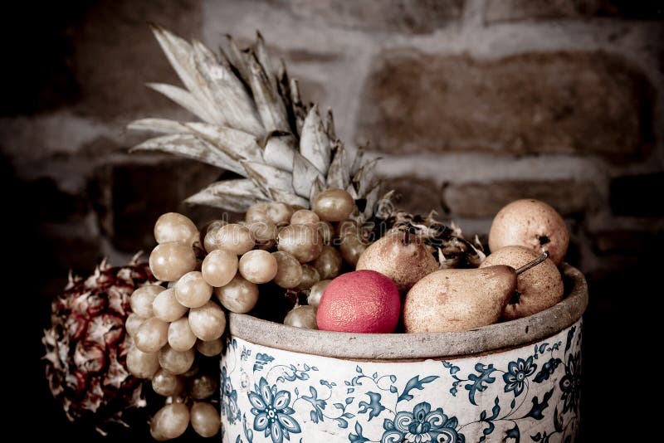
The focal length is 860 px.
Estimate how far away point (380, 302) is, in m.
0.616
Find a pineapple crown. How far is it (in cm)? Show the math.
Location: (253, 130)
Opposite edges: (153, 31), (373, 207)
Apparent size = sqrt((373 - 153)^2 + (207 - 31)^2) = 282 px
Actual size ≈ 26.2 cm
Distance from the camera = focal length * actual size / apparent size = 860 * 26.2 / 282 = 79.9 cm
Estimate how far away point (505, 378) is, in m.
0.592
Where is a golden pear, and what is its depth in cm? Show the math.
Location: (528, 282)
Opposite edges: (504, 247), (546, 308)
Apparent size = sqrt((546 - 504)^2 + (308 - 247)^2) = 74 px
Actual size ≈ 5.6 cm
Distance from the camera = focal length * actual size / apparent size = 860 * 5.6 / 74 = 65.1 cm
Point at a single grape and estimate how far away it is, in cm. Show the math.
Location: (300, 241)
Opposite edges: (279, 235), (322, 249)
Apparent size = sqrt((322 - 279)^2 + (249 - 235)^2) = 45 px
Actual size ≈ 3.7 cm
Distance from the camera = focal length * actual size / apparent size = 860 * 3.7 / 45 = 70.7 cm
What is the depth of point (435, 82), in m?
1.033
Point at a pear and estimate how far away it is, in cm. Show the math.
Location: (461, 297)
Opposite edges: (403, 317), (548, 255)
Apparent size = sqrt((548 - 403)^2 + (317 - 255)^2) = 158 px
Actual size ≈ 11.3 cm
Distance from the camera = focal length * actual size / apparent size = 860 * 11.3 / 158 = 61.5 cm
